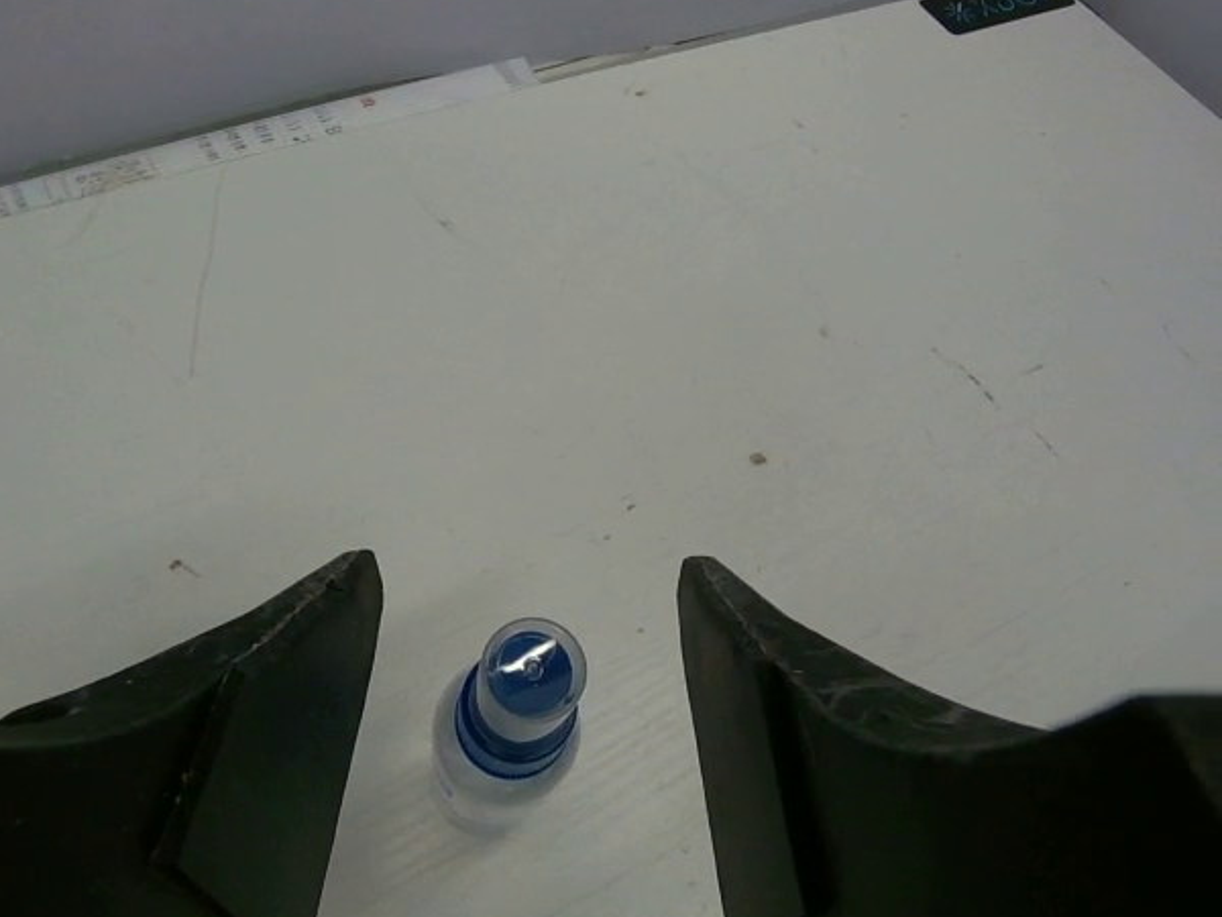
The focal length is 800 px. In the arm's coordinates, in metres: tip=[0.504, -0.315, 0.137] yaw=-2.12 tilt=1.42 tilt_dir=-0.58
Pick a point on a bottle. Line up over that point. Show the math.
Bottle: at (510, 714)
Spot straight below the gripper: (482, 721)
Gap right in the image: about -0.002 m
Gap up in the image: about -0.028 m
Image right, in the arm's axes = (cos(yaw), sin(yaw)) = (cos(-2.12), sin(-2.12)) = (-0.522, -0.853)
Image up, in the arm's axes = (-sin(yaw), cos(yaw)) = (0.853, -0.522)
Move = gap right * image right + gap up * image up = -0.002 * (-0.522, -0.853) + (-0.028) * (0.853, -0.522) = (-0.023, 0.016) m
New position = tip + move = (0.504, -0.315) + (-0.023, 0.016) = (0.481, -0.299) m
Distance to move = sqrt((-0.023)^2 + 0.016^2) = 0.028 m
Already lined up (within 0.02 m)? 0.028 >= 0.02, so no
